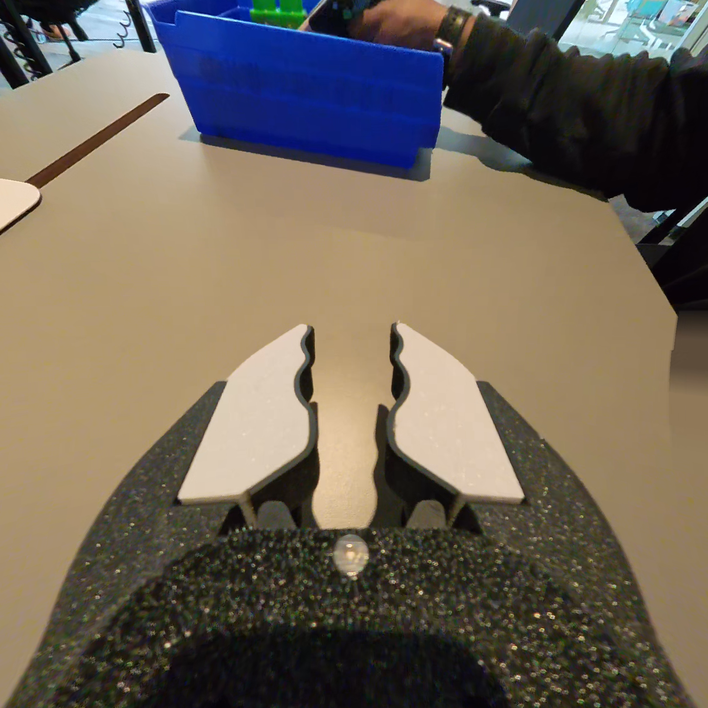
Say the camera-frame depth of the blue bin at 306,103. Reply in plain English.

The depth of the blue bin at 306,103 is 312 mm.

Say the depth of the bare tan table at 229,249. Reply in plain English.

The depth of the bare tan table at 229,249 is 254 mm.

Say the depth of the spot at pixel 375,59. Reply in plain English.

The depth of the spot at pixel 375,59 is 269 mm.

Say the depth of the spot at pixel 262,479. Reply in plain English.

The depth of the spot at pixel 262,479 is 65 mm.

